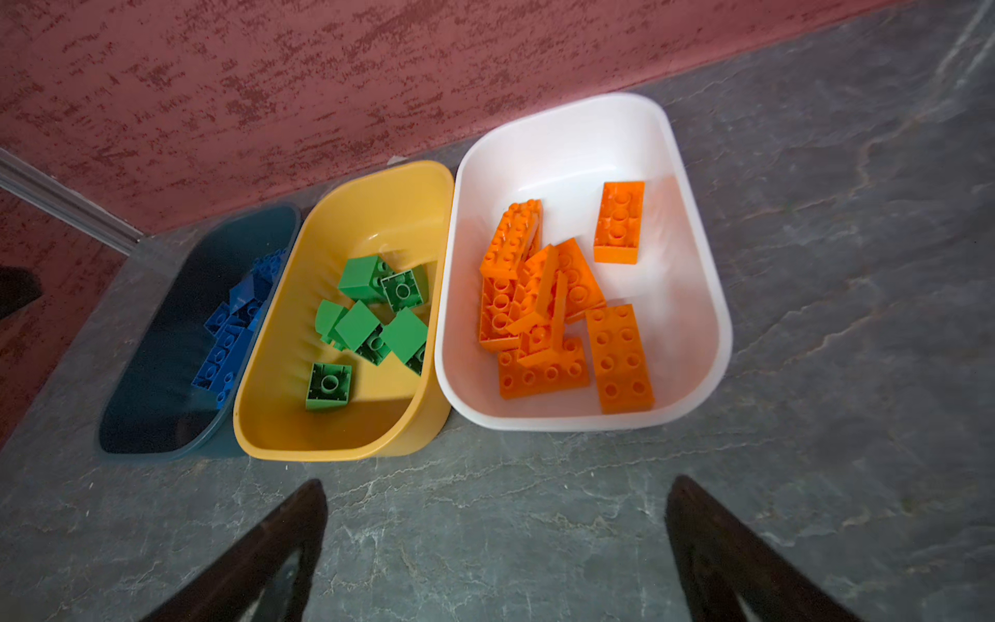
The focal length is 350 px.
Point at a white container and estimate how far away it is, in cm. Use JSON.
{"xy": [551, 156], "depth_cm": 32.2}
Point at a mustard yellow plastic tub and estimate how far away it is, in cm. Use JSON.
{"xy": [385, 214], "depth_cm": 37.3}
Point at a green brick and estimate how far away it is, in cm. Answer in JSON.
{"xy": [364, 270], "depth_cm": 32.8}
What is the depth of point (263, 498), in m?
0.29
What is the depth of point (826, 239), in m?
0.24
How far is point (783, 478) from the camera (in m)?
0.19
